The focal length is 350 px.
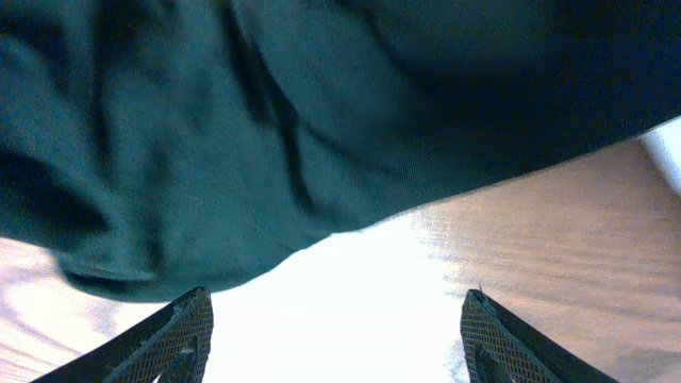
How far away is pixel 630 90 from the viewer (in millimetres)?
154

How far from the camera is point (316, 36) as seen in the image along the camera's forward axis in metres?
0.16

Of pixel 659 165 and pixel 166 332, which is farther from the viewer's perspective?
pixel 659 165

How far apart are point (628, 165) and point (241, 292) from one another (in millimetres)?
227

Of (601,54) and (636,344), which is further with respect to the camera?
(636,344)

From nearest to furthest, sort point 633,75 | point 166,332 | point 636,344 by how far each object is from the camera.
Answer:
point 166,332 → point 633,75 → point 636,344

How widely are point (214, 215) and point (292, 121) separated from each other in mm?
65

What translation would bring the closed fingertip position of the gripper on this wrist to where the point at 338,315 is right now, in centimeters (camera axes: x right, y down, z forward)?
(0.1, 4.1, 11.4)

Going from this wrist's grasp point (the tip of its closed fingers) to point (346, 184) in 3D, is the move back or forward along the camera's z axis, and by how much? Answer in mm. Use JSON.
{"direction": "forward", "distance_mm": 79}

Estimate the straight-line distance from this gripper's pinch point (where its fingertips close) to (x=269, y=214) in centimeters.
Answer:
9.5

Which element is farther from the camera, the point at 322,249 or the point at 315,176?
the point at 322,249

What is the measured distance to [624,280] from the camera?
0.18 meters

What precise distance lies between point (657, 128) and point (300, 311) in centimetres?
20.6

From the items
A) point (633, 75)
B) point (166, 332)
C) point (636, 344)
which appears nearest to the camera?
point (166, 332)

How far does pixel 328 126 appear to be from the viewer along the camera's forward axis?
6.74 inches

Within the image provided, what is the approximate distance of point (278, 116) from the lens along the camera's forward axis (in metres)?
0.17

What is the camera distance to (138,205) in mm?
184

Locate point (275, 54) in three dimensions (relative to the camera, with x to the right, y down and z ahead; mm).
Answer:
(-31, -67, 171)

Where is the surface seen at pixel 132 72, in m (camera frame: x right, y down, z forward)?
(-0.104, -0.060, 0.174)

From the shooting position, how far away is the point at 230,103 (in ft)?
0.56

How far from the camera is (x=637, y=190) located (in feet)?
0.57

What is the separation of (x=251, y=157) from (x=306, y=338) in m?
0.12

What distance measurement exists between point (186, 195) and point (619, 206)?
0.23 meters

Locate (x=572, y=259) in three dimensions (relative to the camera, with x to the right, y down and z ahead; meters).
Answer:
(0.125, 0.037, 0.182)

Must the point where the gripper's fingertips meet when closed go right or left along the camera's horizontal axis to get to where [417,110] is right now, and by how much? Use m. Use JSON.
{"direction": "right", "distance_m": 0.038}

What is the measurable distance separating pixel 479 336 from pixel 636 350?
0.17m

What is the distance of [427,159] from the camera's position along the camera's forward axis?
0.539 ft
